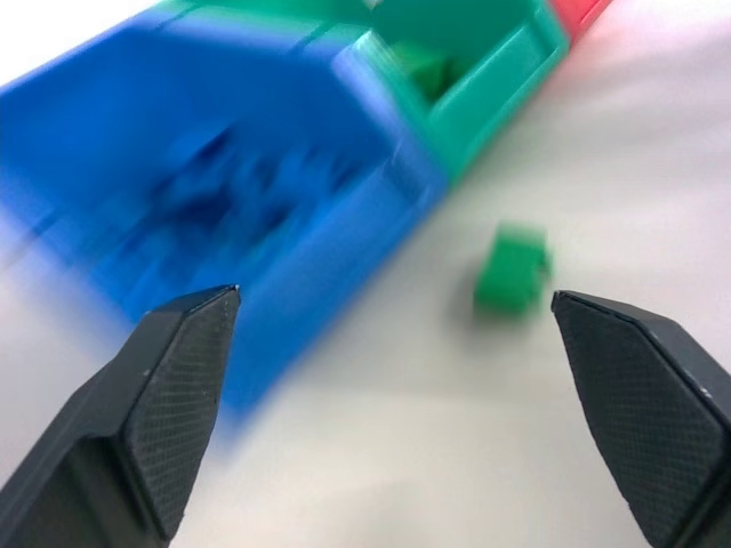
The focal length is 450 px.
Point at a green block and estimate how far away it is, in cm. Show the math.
Location: (514, 270)
Edges: (485, 262), (544, 287)
Apparent size = √((544 − 485)² + (287 − 262)²) = 64 px
True size ≈ 2.4 cm
Distance = focal length × true size / apparent size = 450 × 2.4 / 64 = 16.9 cm
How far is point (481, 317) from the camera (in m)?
0.17
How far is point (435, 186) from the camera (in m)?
0.17
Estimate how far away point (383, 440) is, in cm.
14.4
